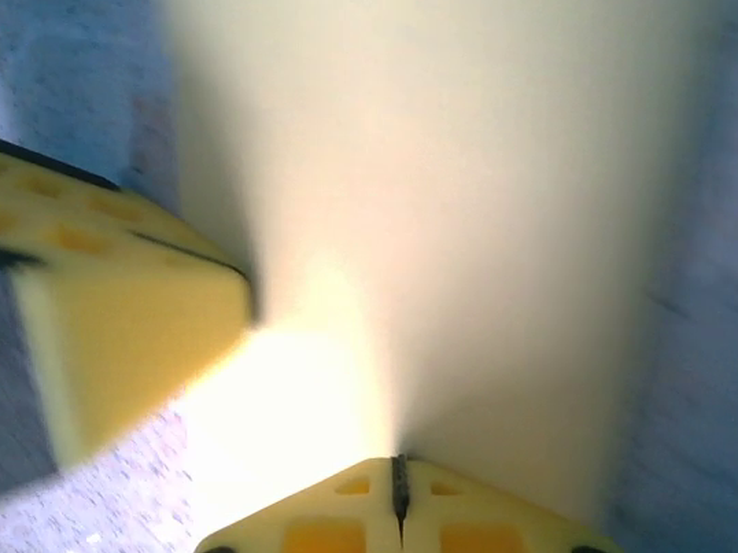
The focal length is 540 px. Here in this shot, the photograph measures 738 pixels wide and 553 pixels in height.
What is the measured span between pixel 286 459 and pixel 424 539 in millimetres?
56

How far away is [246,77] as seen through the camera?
0.09 meters

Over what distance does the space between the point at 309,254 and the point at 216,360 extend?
1.05 inches

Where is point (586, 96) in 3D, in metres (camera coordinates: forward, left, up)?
(0.062, -0.025, 0.021)

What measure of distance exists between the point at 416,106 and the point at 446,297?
1.09 inches

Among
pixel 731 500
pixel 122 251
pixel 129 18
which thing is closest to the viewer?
pixel 731 500

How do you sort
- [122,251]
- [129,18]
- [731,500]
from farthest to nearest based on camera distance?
[129,18] > [122,251] > [731,500]

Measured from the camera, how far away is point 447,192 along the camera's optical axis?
7.6cm

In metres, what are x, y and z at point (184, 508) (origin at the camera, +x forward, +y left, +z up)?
(0.146, 0.050, -0.063)

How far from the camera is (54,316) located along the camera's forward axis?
74mm

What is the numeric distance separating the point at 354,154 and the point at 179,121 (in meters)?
0.04

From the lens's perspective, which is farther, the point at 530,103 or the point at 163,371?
the point at 163,371

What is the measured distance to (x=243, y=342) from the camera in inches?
4.15

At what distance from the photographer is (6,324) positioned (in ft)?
0.24

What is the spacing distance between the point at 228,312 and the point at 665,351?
0.07m

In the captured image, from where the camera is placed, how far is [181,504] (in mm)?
147

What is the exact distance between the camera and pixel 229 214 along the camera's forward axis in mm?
105

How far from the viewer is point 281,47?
0.287ft

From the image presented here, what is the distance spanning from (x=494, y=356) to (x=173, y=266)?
0.176 ft

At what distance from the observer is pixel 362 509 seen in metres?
0.07

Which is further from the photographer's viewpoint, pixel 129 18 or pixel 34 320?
pixel 129 18

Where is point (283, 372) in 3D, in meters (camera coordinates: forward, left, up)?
(0.107, 0.017, -0.019)

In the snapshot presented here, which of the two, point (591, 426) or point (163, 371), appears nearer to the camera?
point (591, 426)
